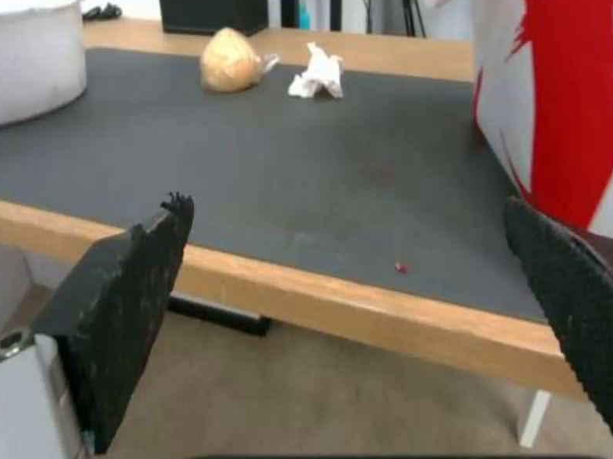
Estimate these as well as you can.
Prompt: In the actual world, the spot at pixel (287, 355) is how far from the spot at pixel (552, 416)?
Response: I get 83.0 centimetres.

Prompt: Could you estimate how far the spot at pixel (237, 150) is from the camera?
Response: It's 39.0 centimetres away.

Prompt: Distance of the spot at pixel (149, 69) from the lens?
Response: About 61.4 centimetres from the camera.

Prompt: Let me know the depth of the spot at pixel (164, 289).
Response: The camera is 11.1 centimetres from the spot at pixel (164, 289).

